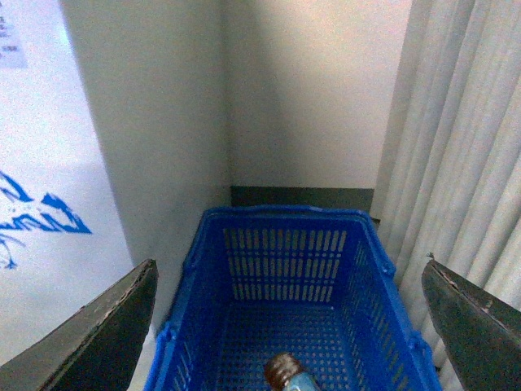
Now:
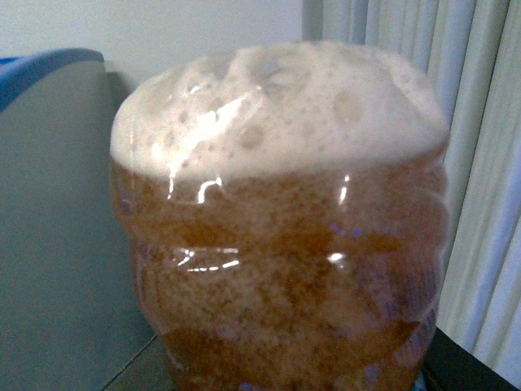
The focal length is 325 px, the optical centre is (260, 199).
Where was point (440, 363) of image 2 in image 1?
on the gripper
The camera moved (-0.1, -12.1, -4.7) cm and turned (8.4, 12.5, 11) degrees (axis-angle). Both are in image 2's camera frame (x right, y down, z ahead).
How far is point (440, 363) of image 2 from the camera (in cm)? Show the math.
In image 1: it moves with the camera, so can't triangulate
Estimated depth ≈ 6.8 cm
